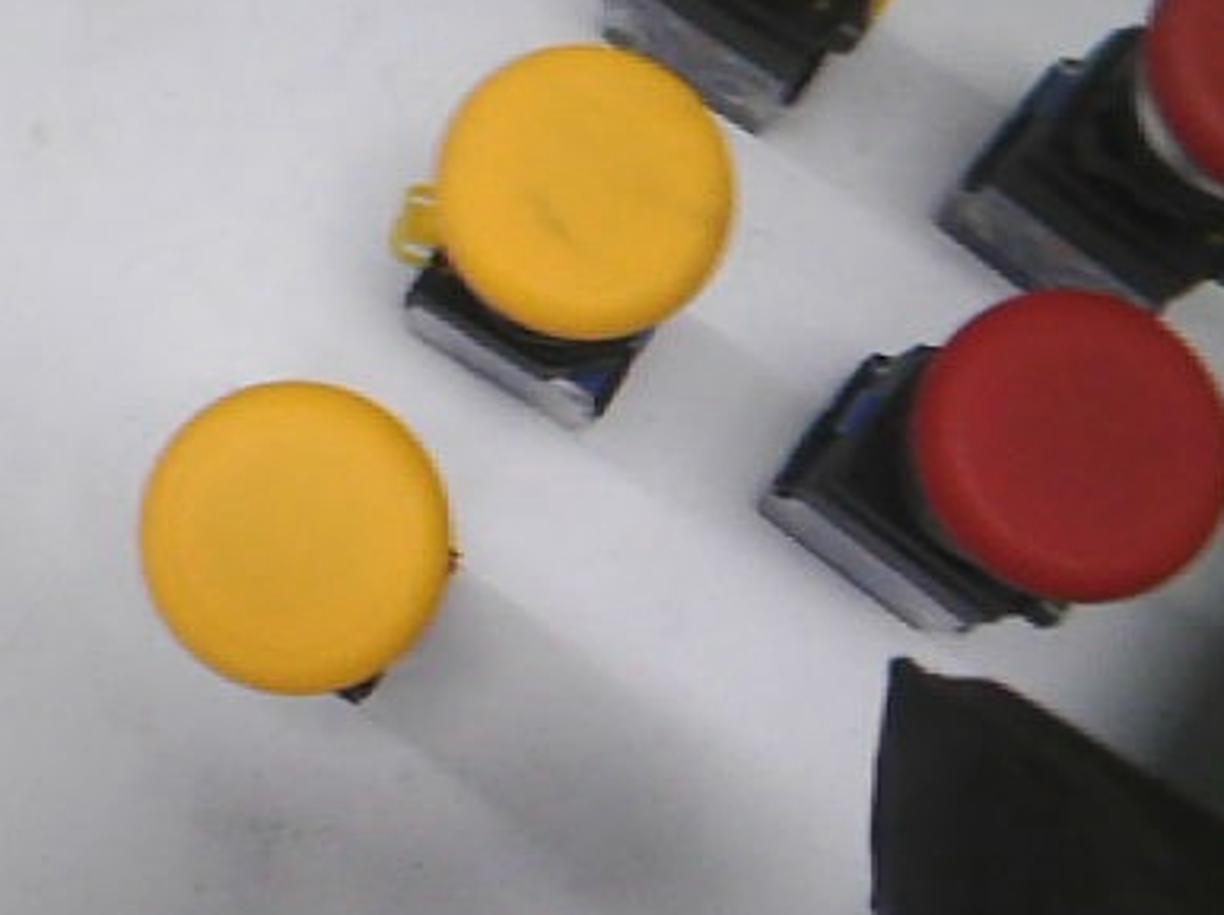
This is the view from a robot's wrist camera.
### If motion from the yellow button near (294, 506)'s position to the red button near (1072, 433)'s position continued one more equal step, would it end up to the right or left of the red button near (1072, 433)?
Right.

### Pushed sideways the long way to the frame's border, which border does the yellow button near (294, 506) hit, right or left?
Right.

